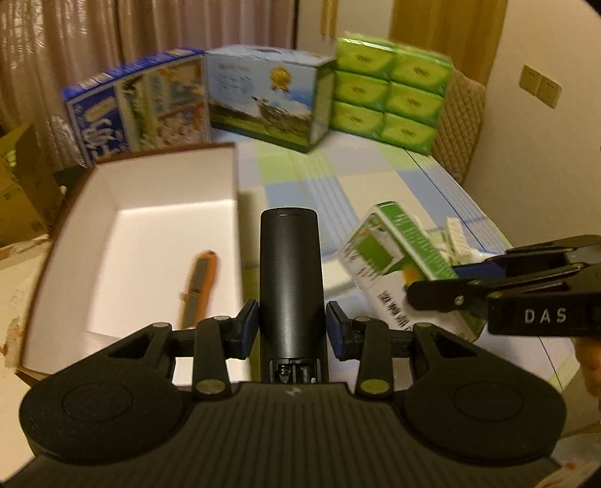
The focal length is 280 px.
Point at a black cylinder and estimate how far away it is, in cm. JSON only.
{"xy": [290, 270], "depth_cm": 15.7}
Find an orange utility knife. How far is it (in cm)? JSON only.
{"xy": [199, 287], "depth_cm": 34.6}
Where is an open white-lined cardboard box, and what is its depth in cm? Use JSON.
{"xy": [68, 240], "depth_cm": 28.9}
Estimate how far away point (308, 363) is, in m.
0.133
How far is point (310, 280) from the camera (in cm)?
15.7
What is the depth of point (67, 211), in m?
0.293
